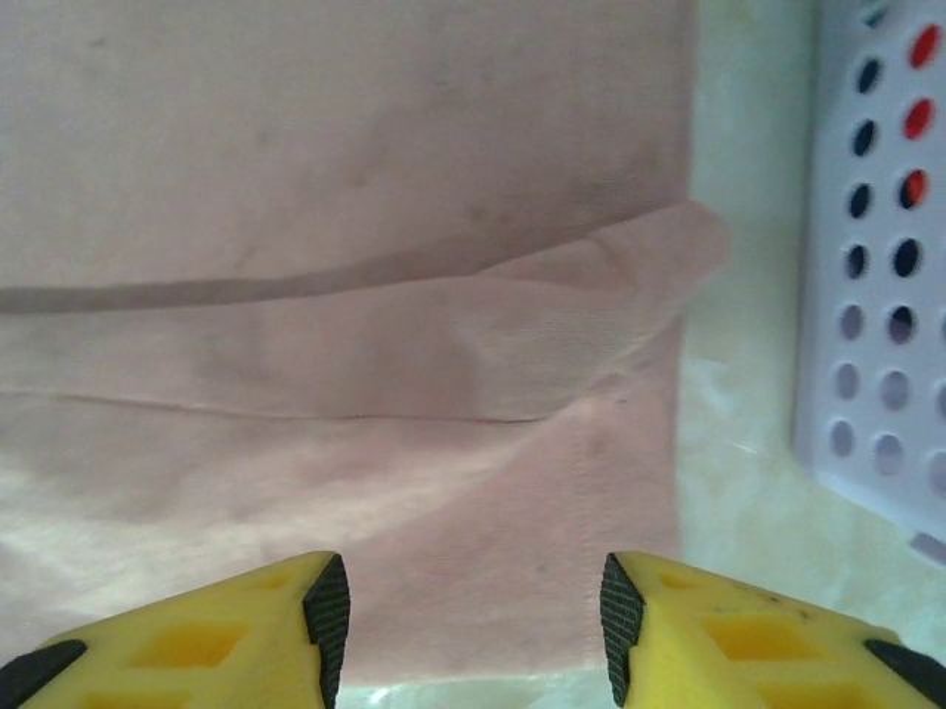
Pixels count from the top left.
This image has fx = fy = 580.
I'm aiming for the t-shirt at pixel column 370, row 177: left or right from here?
left
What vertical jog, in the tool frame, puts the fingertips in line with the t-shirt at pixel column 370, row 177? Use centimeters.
5.0 up
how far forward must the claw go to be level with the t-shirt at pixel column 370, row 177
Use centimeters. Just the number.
8.5
